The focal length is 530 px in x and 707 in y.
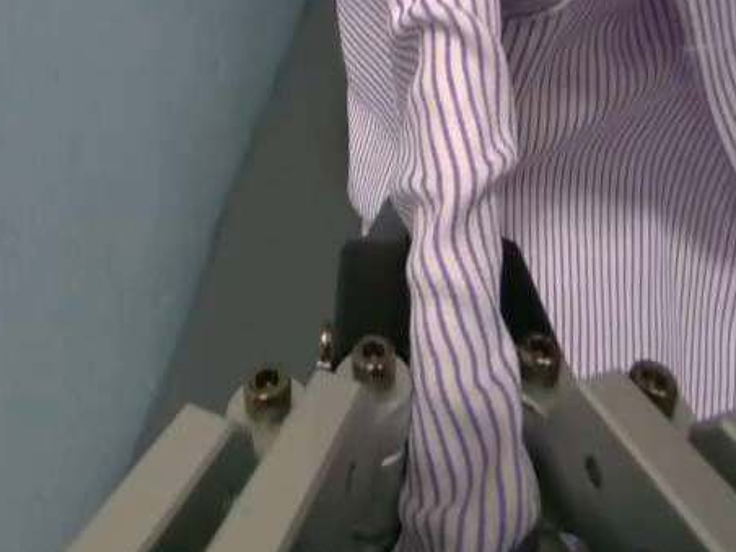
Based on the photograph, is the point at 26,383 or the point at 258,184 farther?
the point at 258,184

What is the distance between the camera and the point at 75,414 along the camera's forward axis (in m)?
0.483

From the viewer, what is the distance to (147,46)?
1.635 ft

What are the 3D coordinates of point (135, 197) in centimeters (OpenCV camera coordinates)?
(-22.8, -5.8, 51.3)

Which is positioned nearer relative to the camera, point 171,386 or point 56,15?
point 56,15

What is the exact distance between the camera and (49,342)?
17.74 inches

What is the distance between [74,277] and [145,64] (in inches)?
6.48

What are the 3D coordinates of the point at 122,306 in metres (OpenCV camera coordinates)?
(-0.241, 0.022, 0.519)

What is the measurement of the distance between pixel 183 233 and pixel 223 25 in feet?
0.596

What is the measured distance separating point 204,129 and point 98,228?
0.493 feet

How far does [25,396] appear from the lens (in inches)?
17.05

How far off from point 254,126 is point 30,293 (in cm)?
30.2

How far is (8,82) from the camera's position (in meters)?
0.392

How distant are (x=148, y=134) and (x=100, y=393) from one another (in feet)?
0.633

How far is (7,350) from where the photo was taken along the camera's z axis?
416 mm

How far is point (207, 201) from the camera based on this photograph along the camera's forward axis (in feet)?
1.984

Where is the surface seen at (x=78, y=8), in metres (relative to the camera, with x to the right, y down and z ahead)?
(-0.245, -0.170, 0.435)

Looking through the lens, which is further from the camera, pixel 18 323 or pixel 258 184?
pixel 258 184

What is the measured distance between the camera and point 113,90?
47.3cm

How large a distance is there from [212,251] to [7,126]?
252mm

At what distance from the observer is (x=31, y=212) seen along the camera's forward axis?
0.421m
